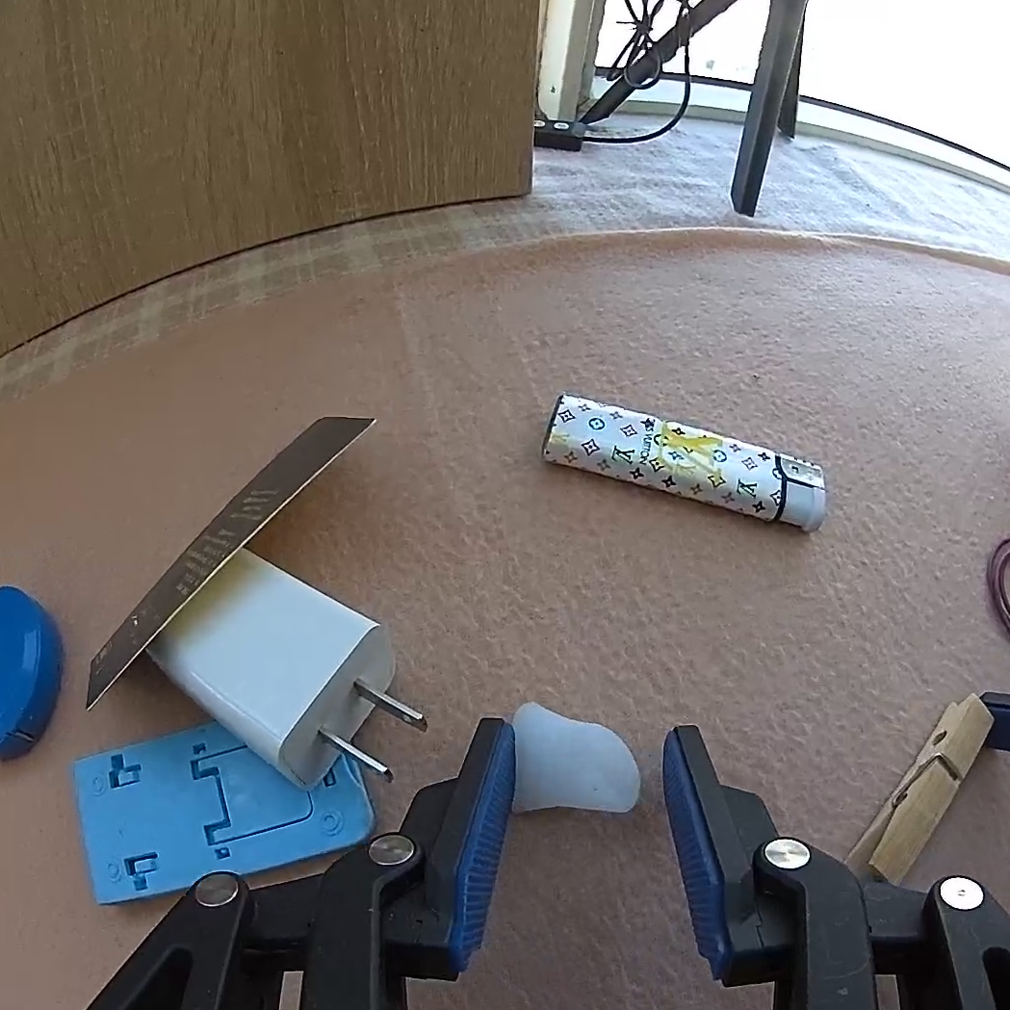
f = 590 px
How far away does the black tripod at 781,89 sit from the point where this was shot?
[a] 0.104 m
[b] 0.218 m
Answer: b
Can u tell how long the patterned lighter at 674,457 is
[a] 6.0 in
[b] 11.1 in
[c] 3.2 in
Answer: c
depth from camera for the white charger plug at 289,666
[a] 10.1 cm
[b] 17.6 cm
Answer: a
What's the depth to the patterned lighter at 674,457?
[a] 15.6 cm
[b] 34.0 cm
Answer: a
